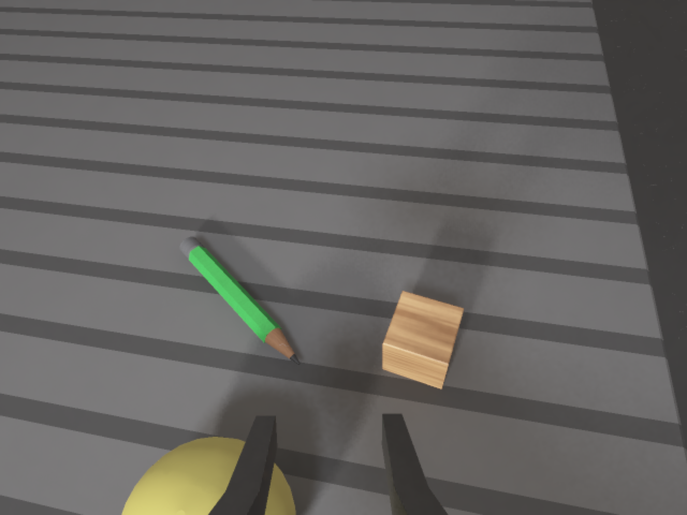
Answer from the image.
Given point (x=180, y=96) and the pencil seen at (x=237, y=297), return the one farther from the camera. point (x=180, y=96)
Kindly provide the distance between point (x=331, y=279) and the cube seen at (x=421, y=338). (in mm) No need to be exact. Leave out the unit. 69
How far does the camera sit from the cube seen at (x=421, y=338) in mm? No need to be exact. Leave out the unit. 192
I want to know how far point (x=199, y=484) is from the camera. (in mm) No need to be exact. Leave out the unit. 139
the camera and point (x=175, y=270) more than 380 mm apart? No.
